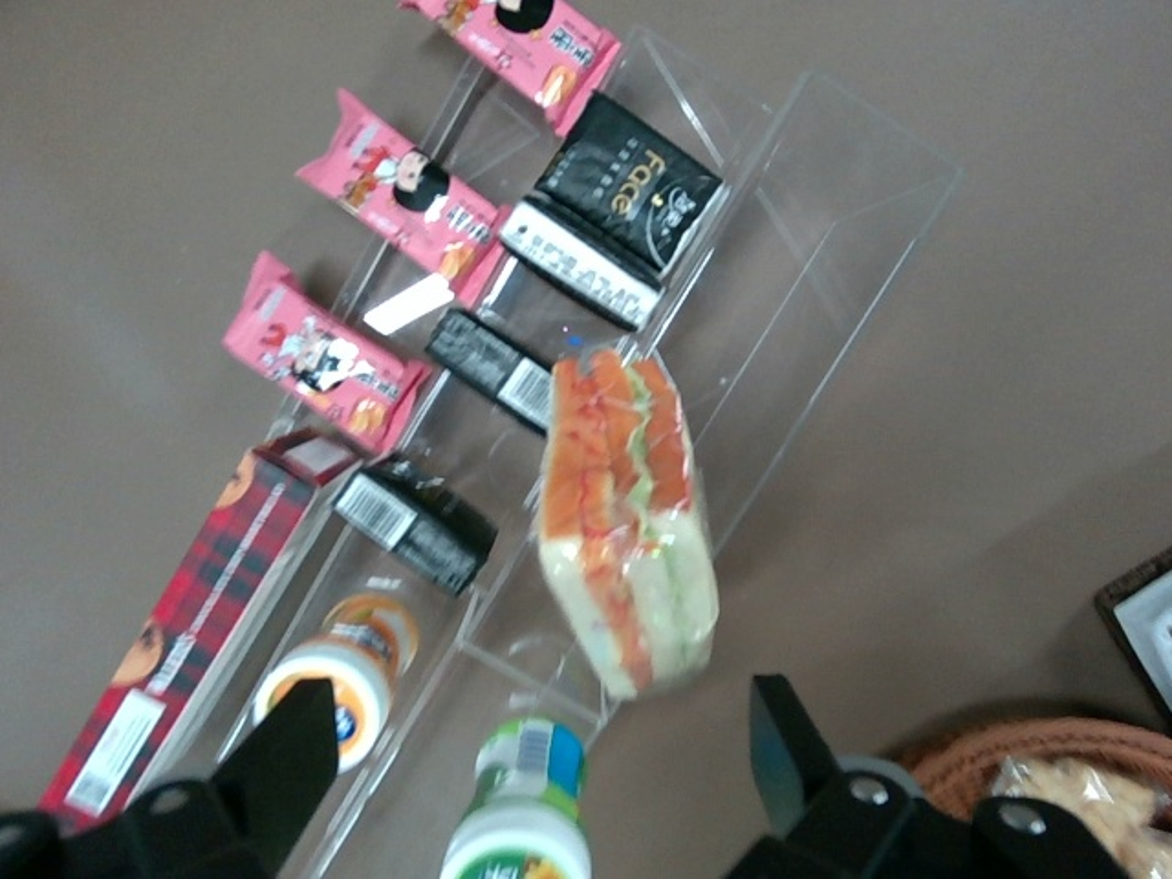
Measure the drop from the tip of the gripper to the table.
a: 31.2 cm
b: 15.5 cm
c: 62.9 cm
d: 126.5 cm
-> a
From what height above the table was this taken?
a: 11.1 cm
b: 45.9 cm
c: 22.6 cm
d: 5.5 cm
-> b
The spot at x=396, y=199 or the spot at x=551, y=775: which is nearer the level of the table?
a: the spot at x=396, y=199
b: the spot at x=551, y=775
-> a
